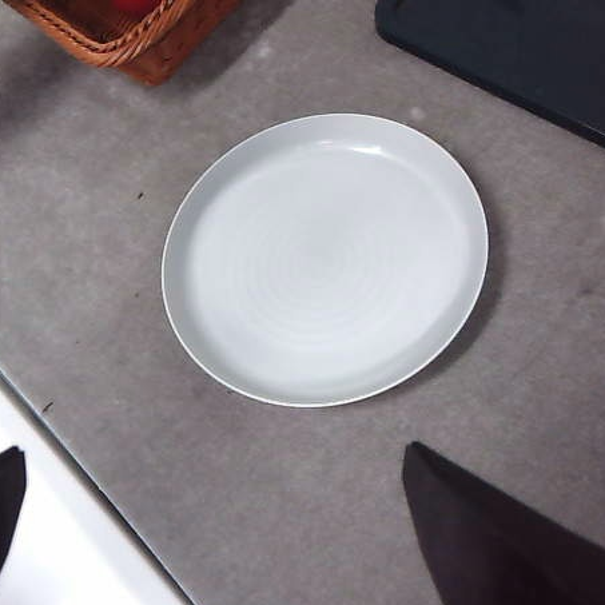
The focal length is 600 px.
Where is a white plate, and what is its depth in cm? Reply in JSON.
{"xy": [325, 254], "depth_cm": 35.8}
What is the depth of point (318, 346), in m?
0.340
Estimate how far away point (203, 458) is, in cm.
34.2
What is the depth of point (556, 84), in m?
0.347
